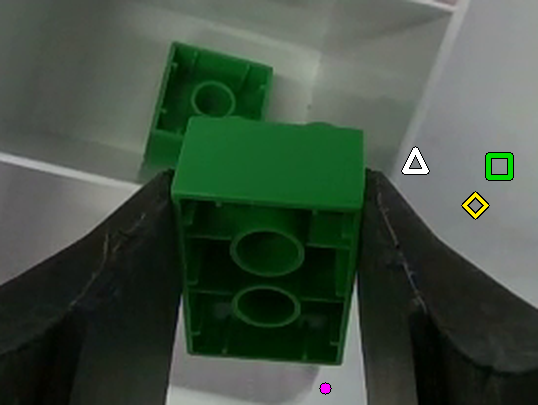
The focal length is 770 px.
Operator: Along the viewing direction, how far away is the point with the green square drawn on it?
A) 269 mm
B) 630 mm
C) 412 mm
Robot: A
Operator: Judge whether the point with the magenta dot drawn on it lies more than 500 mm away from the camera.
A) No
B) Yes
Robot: A
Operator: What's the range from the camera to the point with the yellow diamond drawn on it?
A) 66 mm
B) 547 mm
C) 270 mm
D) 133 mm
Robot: C
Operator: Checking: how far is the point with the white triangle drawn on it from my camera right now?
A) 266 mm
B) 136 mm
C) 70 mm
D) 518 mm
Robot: A
